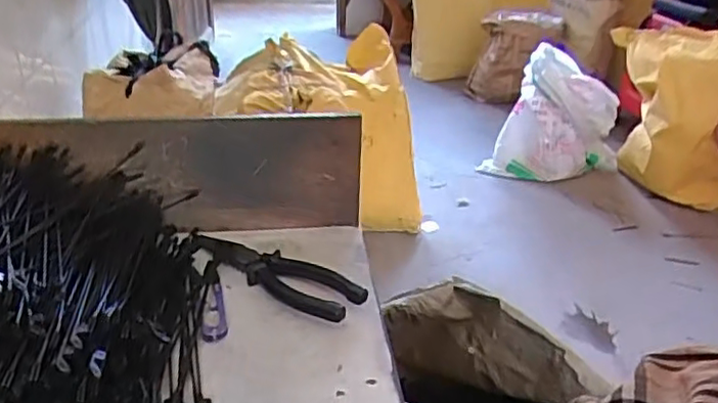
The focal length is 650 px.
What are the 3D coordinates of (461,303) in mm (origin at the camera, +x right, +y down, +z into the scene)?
(135, 134, 858)

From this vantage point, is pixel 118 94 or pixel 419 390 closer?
pixel 419 390

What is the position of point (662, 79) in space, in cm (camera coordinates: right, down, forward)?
(109.5, -44.1, 235.9)

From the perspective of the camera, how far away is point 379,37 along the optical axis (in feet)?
7.971

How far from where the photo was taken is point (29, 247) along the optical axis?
456 mm

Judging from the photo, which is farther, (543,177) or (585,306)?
(543,177)

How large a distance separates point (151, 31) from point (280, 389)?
6.929 ft

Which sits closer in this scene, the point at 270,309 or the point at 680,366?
the point at 680,366

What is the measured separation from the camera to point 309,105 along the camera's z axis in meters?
1.410

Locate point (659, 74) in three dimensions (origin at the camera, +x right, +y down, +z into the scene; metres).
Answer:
(1.088, -0.461, 2.367)

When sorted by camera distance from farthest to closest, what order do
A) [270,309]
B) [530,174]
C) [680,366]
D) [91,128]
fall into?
[530,174] → [91,128] → [270,309] → [680,366]

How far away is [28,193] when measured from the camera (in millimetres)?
507

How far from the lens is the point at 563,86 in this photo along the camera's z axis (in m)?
2.453

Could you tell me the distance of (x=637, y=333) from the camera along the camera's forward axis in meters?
1.750

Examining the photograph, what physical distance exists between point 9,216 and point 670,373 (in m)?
0.443

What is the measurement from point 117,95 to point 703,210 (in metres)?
2.019

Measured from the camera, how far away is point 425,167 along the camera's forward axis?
265.9 cm

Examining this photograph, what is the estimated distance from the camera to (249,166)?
0.603 meters

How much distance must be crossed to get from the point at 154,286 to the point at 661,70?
2283 mm

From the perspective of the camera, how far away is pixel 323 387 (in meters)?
0.447

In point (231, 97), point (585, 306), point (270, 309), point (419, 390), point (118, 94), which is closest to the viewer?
point (270, 309)

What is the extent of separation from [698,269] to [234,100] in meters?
1.547

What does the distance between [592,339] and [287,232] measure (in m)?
1.295
